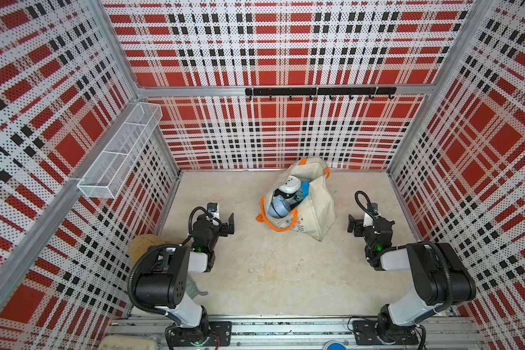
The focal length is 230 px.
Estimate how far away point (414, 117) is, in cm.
102.0
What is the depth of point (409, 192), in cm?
111.5
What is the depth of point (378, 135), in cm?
111.2
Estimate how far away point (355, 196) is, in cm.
75.3
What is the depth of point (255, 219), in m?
1.037
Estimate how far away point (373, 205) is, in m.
0.806
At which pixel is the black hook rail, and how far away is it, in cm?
(328, 90), 88.5 cm
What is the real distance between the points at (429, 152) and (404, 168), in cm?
20.4
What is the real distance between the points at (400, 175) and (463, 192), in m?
0.413
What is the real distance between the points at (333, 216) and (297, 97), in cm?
53.6
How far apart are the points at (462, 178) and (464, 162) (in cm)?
5.7
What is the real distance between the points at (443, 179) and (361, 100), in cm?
45.7
